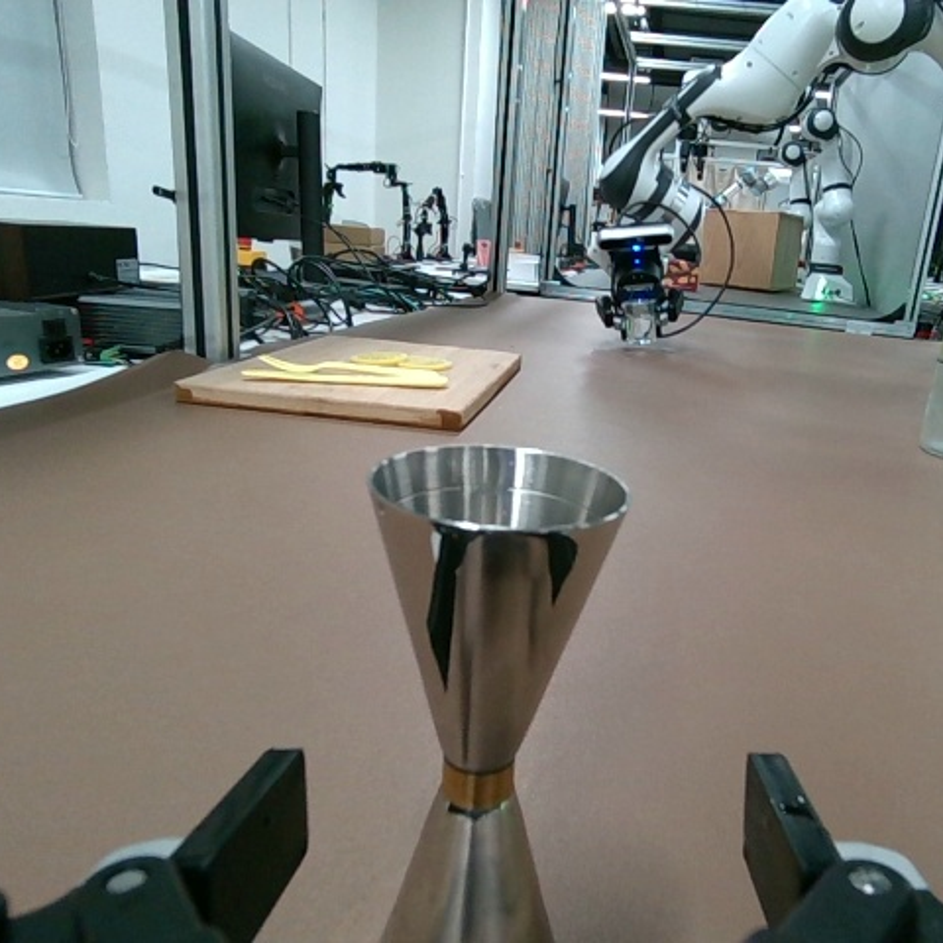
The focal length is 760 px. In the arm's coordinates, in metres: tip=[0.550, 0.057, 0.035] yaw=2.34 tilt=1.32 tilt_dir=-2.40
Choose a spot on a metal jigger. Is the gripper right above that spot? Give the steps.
Metal jigger: at (498, 535)
Where the gripper would land: (526, 800)
Gap right in the image ~ -0.007 m
Gap up in the image ~ -0.027 m (as if seen from straight overhead; perspective puts the point's pixel above the landing spot)
Image right, in the arm's axes = (cos(yaw), sin(yaw)) = (cos(2.34), sin(2.34)) = (-0.696, 0.718)
Image up, in the arm's axes = (-sin(yaw), cos(yaw)) = (-0.718, -0.696)
Move = gap right * image right + gap up * image up = -0.007 * (-0.696, 0.718) + (-0.027) * (-0.718, -0.696) = (0.024, 0.014) m
New position = tip + move = (0.550, 0.057) + (0.024, 0.014) = (0.574, 0.071) m
Length of the move = sqrt(0.024**2 + 0.014**2) = 0.028 m
Lined up (within 0.02 m)? 0.028 >= 0.02, so no
